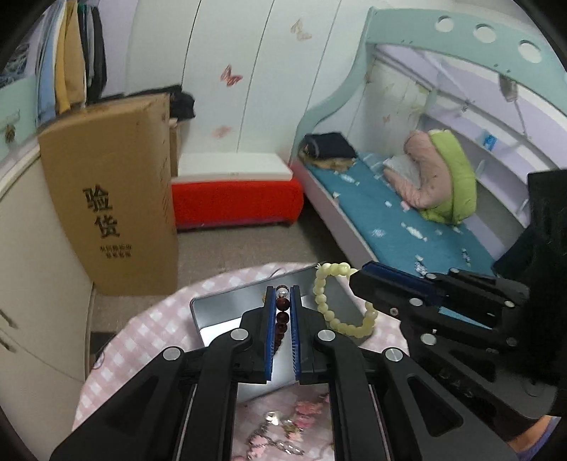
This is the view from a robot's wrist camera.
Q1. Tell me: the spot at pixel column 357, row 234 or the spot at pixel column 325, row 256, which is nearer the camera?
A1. The spot at pixel column 357, row 234

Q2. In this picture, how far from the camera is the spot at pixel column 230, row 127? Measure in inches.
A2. 47.8 in

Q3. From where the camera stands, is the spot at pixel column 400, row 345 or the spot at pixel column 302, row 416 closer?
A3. The spot at pixel column 302, row 416

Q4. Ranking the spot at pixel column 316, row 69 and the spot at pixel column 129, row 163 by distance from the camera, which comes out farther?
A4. The spot at pixel column 316, row 69

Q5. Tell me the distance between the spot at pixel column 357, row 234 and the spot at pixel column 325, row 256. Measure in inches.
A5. 18.0 in

